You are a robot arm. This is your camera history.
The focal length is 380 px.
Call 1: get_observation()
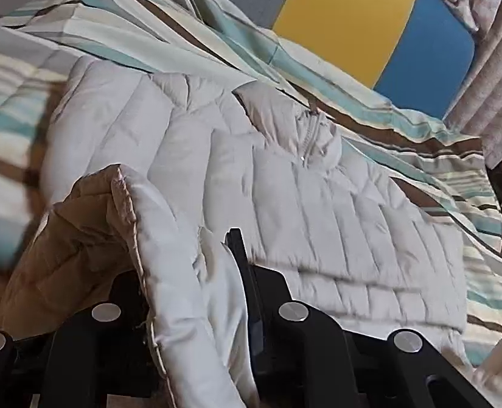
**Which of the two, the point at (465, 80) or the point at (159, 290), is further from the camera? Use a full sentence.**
Comparing the point at (159, 290) and the point at (465, 80), the more distant object is the point at (465, 80).

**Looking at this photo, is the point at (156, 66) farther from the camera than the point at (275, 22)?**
no

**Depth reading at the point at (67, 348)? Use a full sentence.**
The range from the camera to the point at (67, 348) is 6.2 cm.

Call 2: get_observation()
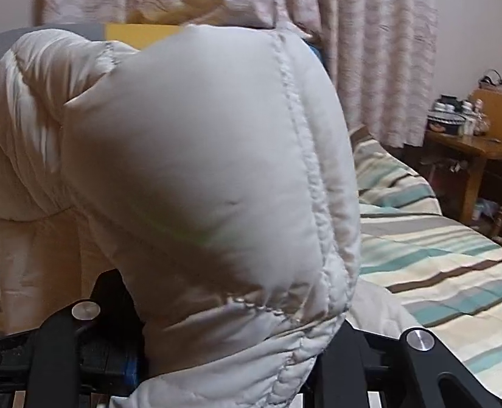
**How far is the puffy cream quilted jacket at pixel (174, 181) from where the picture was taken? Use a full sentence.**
The z-distance from the camera to the puffy cream quilted jacket at pixel (174, 181) is 6.7 cm.

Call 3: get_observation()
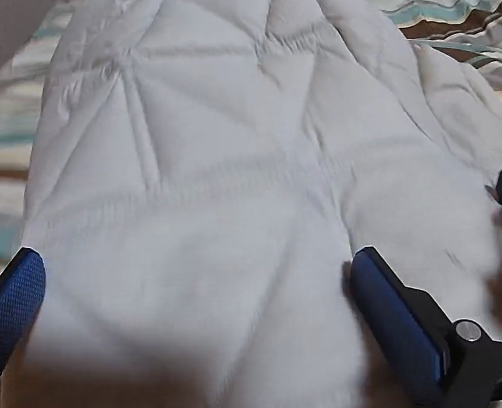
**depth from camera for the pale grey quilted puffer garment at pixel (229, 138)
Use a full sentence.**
The depth of the pale grey quilted puffer garment at pixel (229, 138) is 14.7 cm.

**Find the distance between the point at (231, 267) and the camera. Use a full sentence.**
As far as I can tell, the point at (231, 267) is 11.6 cm from the camera.

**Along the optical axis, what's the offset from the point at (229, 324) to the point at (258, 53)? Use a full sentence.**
The distance from the camera to the point at (258, 53) exceeds that to the point at (229, 324) by 7.8 cm.

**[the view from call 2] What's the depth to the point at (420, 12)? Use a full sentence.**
The distance between the lens and the point at (420, 12) is 141.7 cm.

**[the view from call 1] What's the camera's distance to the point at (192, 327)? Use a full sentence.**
As far as I can tell, the point at (192, 327) is 6.8 cm from the camera.

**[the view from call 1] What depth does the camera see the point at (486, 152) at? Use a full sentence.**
The z-distance from the camera to the point at (486, 152) is 151.4 cm.

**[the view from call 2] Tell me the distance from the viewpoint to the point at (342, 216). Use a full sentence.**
The point at (342, 216) appears at a camera distance of 7.7 cm.

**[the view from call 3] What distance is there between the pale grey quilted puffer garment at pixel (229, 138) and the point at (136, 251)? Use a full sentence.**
Going straight from the pale grey quilted puffer garment at pixel (229, 138) to the point at (136, 251) covers 5.8 cm.

